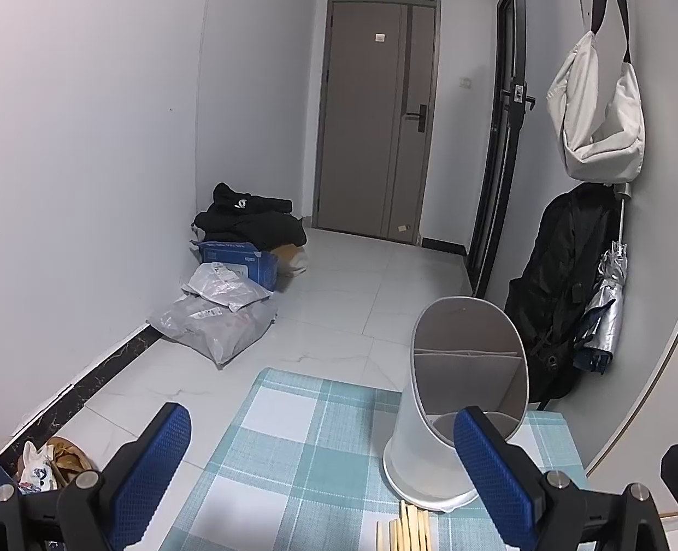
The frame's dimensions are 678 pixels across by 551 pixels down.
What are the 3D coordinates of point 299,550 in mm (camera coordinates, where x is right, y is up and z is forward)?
(-30, -227, 209)

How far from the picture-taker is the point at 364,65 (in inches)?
86.46

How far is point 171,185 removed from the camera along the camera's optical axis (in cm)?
111.4

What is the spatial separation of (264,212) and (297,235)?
0.764 feet

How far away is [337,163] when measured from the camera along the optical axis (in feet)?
8.351

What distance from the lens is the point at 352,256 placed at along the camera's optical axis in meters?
2.197

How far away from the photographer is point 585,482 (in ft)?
0.885

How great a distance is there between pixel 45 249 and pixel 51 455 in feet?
1.716

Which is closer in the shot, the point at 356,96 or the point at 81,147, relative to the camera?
the point at 81,147

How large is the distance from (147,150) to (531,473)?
1.217 m

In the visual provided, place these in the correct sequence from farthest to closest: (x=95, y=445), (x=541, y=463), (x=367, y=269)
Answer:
1. (x=367, y=269)
2. (x=95, y=445)
3. (x=541, y=463)

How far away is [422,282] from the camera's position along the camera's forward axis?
6.340 ft

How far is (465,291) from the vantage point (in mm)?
1889

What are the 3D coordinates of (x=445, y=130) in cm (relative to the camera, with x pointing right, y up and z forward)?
(78.7, 108.7, 224.4)

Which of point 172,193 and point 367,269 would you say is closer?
point 172,193

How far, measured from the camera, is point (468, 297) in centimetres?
29.3

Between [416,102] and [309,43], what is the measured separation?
2.956ft

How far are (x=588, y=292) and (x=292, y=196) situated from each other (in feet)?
7.194

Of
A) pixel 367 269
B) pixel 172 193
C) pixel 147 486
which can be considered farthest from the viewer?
pixel 367 269

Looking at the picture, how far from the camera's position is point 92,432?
684 mm

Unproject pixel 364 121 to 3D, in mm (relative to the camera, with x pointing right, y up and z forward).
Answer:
(205, 1177, 2375)

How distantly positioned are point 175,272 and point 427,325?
1.197 meters
